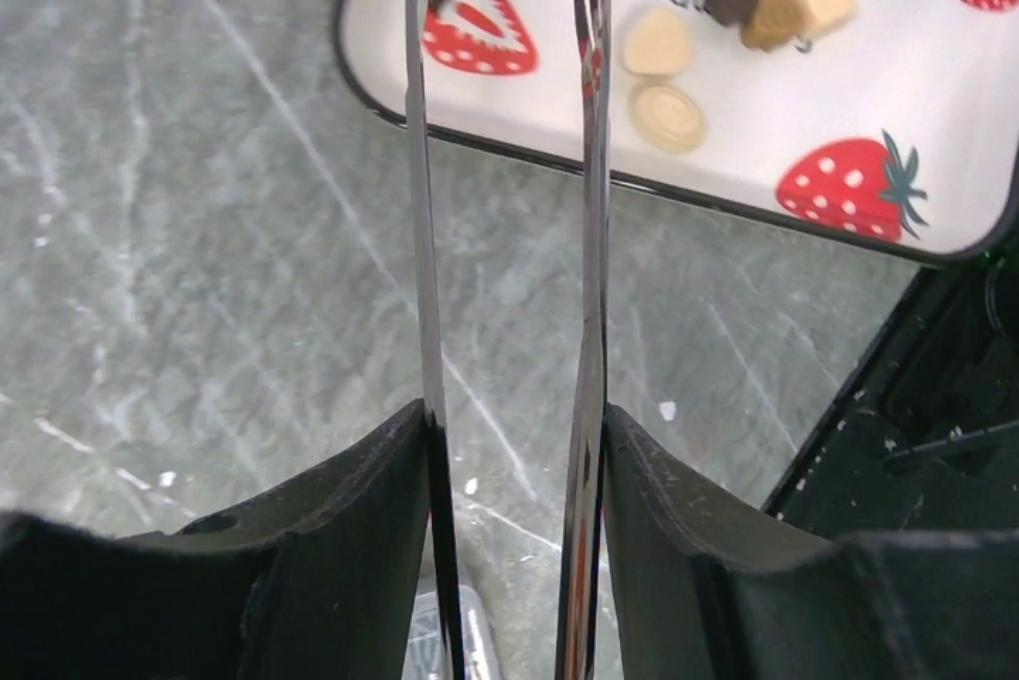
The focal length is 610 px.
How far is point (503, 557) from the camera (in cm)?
30.6
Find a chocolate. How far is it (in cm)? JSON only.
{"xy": [667, 116], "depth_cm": 29.8}
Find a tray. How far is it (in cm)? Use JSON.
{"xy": [822, 99], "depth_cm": 31.5}
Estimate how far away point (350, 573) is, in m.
0.084
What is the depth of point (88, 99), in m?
0.275
